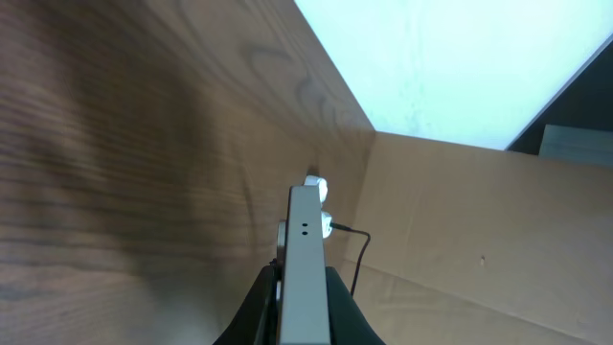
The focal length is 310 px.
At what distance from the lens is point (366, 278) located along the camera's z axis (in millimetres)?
906

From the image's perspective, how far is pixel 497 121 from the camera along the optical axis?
65.3cm

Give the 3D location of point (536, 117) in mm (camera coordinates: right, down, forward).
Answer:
(431, -105, 582)

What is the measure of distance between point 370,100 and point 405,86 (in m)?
0.132

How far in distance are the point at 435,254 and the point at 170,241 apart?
29.42 inches

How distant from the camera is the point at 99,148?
0.727 ft

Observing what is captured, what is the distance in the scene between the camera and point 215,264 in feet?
1.235

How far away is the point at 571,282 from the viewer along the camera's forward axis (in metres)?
0.728

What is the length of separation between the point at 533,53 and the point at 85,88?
1.596ft

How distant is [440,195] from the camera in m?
0.874

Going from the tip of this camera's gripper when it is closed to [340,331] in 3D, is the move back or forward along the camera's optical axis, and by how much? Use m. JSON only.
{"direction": "back", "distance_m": 0.035}

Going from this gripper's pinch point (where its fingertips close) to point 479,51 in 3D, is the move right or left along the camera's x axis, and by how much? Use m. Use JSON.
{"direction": "right", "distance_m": 0.234}

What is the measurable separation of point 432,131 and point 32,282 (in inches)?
33.05

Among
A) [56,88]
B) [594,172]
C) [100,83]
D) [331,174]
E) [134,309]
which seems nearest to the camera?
[56,88]

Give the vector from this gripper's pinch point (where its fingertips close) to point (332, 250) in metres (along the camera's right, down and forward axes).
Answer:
(0.063, 0.169, 0.719)

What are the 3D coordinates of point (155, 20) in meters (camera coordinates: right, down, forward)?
(-0.119, -0.118, 0.239)

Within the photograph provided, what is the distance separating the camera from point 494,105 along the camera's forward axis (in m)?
0.582

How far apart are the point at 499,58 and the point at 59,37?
48.6 cm

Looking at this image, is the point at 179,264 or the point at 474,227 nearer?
the point at 179,264

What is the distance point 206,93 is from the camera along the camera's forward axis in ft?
0.998

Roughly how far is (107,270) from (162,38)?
0.192m

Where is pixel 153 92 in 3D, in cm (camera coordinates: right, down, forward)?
(-12.6, -6.6, 25.2)

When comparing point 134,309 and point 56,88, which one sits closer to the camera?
point 56,88

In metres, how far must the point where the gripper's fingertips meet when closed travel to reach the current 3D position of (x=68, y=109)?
0.200

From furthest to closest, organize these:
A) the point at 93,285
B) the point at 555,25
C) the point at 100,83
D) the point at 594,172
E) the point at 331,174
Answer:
the point at 594,172, the point at 331,174, the point at 555,25, the point at 93,285, the point at 100,83

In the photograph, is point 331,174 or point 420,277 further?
point 420,277

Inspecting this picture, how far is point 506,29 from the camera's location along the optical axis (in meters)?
0.365
